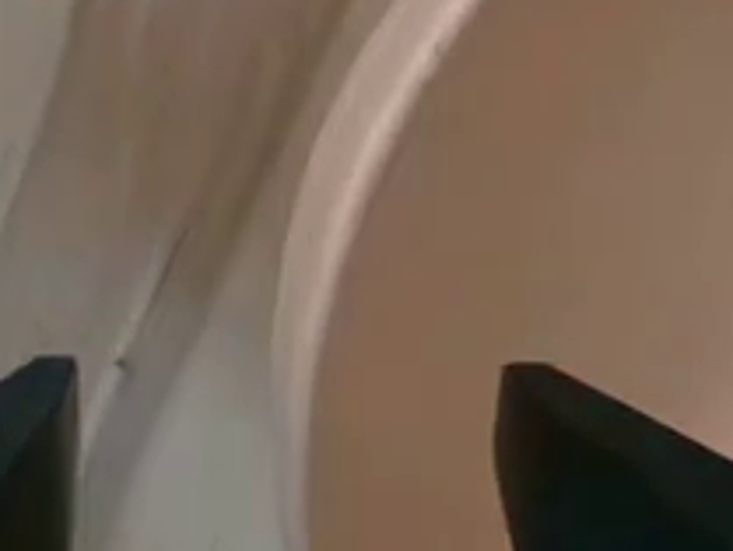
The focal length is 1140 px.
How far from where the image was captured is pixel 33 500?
0.283 feet

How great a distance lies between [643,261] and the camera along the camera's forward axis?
0.172 m

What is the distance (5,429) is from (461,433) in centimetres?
8.4

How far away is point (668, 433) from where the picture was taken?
0.093m

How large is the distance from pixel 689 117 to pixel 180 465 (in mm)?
94

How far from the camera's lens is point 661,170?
16.6 centimetres

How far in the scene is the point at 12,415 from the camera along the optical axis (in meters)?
0.090

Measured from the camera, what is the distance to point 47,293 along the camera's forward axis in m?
0.170

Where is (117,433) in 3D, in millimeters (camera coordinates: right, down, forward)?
(-40, 25, 181)

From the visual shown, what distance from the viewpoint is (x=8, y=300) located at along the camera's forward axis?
0.553 ft

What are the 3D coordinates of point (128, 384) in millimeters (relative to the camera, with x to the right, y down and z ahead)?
(-38, 17, 179)

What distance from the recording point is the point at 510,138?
15.1cm

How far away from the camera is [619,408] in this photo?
0.320 feet

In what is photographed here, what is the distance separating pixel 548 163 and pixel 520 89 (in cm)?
1.3

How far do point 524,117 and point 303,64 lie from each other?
38 millimetres

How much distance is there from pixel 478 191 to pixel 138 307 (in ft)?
0.189

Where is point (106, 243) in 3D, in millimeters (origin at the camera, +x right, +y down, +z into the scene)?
(-40, -5, 170)

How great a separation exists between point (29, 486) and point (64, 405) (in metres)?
0.014
